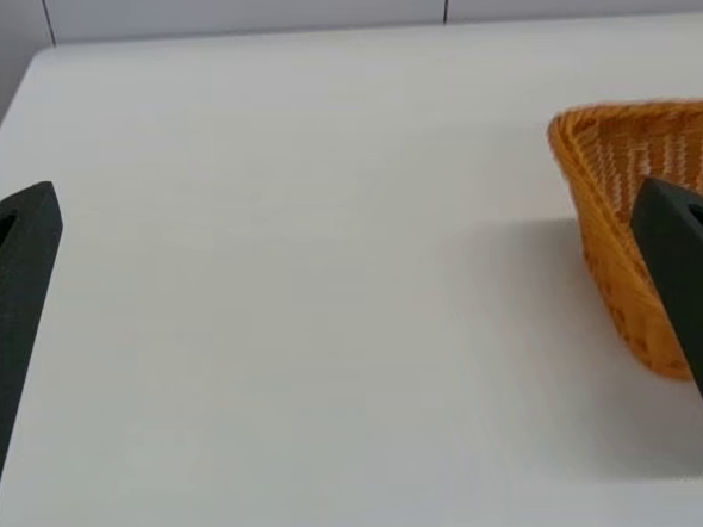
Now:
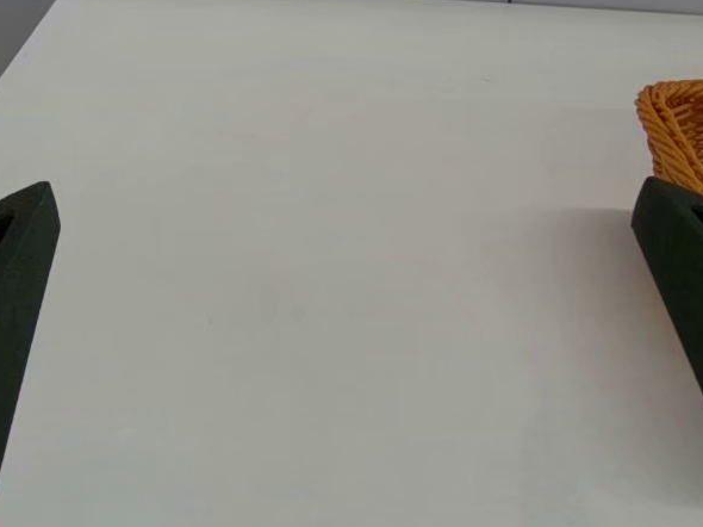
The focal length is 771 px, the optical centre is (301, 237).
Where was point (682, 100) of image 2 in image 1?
[587, 125]
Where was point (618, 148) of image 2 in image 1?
[547, 159]
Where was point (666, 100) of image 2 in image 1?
[572, 129]
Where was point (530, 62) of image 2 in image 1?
[465, 82]
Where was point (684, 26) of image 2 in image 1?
[605, 27]
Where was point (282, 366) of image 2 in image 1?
[264, 401]
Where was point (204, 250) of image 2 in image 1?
[186, 303]
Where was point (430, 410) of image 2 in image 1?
[392, 425]
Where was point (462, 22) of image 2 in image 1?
[401, 47]
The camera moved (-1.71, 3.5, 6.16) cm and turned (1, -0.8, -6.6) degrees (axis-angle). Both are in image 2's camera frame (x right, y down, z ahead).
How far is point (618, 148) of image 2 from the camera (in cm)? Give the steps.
Same point in image 1: (547, 159)
Lens distortion: small
Corrected for the turn = (547, 159) rotated by (-1, 0.8, 6.6) degrees = (565, 202)
Disparity in y = 202 − 148 = 54 px
Pixels from centre = 202 − 237 = -35 px
Depth = (focal length × move down − pixels from centre × move ahead) ÷ disparity = (771 × 3.5 − (-35) × 6.16) ÷ 54 = (2698.5 − (-215.6)) ÷ 54 = 2914.1 ÷ 54 = 54.0 cm
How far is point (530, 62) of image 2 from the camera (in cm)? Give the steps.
Same point in image 1: (465, 82)
Lens distortion: small
Corrected for the turn = (465, 82) rotated by (-1, 0.8, 6.6) degrees = (492, 116)
Disparity in y = 116 − 62 = 54 px
Pixels from centre = 116 − 237 = -121 px
Depth = (focal length × move down − pixels from centre × move ahead) ÷ disparity = (771 × 3.5 − (-121) × 6.16) ÷ 54 = (2698.5 − (-745.36)) ÷ 54 = 3443.86 ÷ 54 = 63.8 cm
